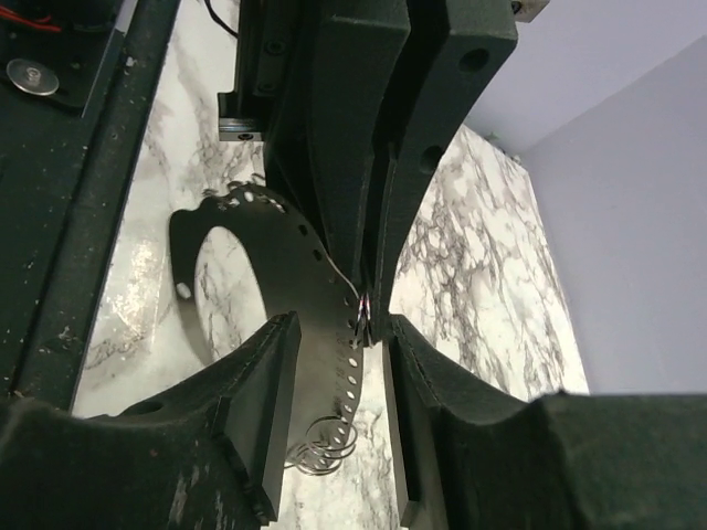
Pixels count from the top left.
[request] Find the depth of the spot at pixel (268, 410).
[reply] Approximately 102 mm
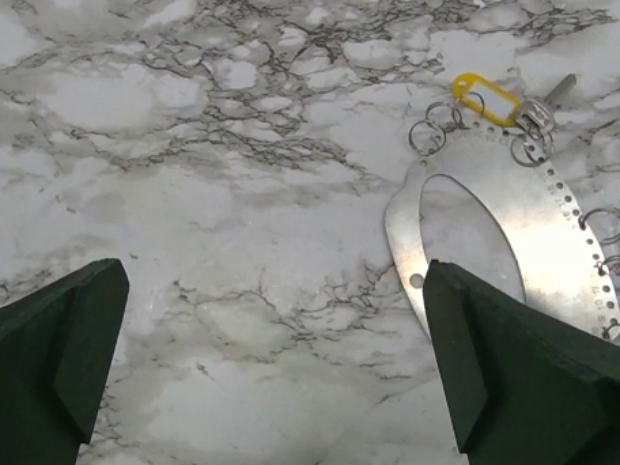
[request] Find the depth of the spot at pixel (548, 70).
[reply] Approximately 349 mm
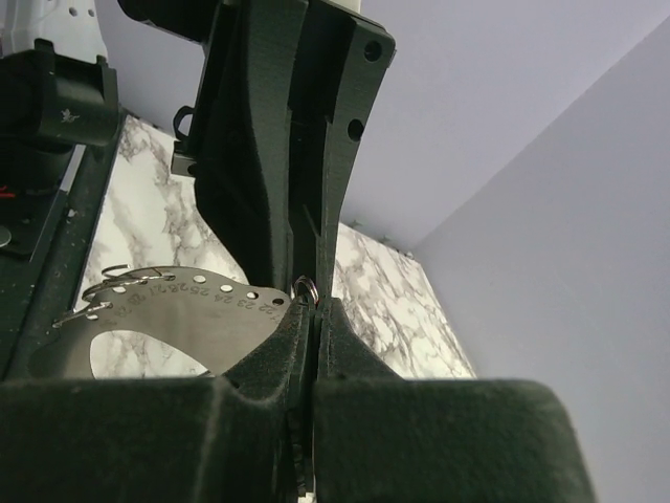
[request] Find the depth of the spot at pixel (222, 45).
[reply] Approximately 166 mm
